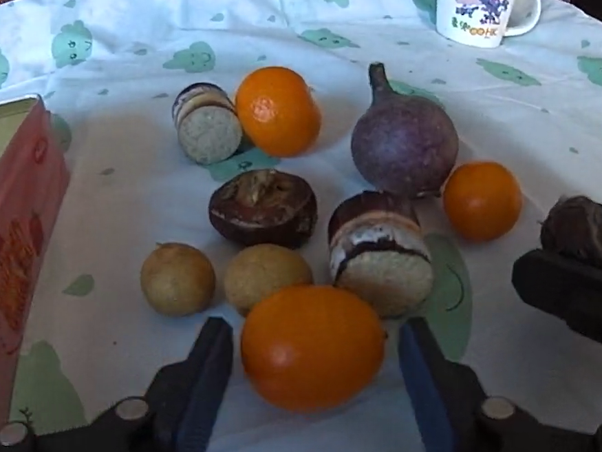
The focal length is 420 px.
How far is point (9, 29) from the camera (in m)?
0.313
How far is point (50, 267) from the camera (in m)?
0.151
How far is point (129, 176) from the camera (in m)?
0.198
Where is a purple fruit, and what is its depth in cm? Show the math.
Pixel: (404, 144)
Opposite edges: (357, 120), (458, 147)
Apparent span = sqrt((458 - 357)**2 + (147 - 120)**2) = 105 px
True span ~ 4.5 cm
Depth = focal length * true span / apparent span = 420 * 4.5 / 105 = 18.0 cm
